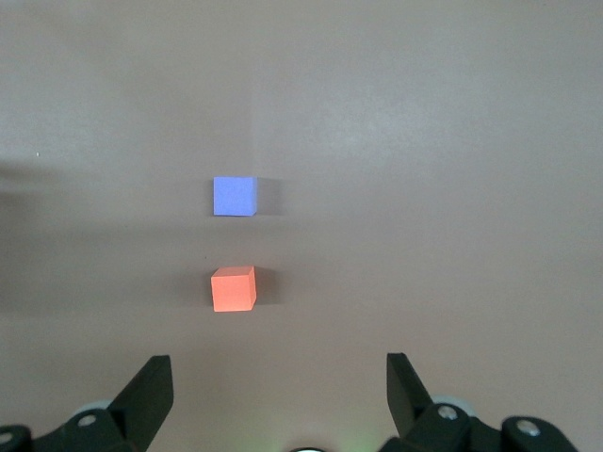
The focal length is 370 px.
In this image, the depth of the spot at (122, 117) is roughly 61.1 cm.
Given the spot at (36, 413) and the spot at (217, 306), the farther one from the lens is the spot at (36, 413).
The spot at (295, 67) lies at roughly 59.0 cm from the camera.
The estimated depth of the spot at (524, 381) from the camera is 67.4 cm.
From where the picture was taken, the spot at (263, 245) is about 64.3 cm away.
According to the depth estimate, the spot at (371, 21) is 57.6 cm from the camera.
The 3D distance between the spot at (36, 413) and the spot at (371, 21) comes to 94.9 cm.
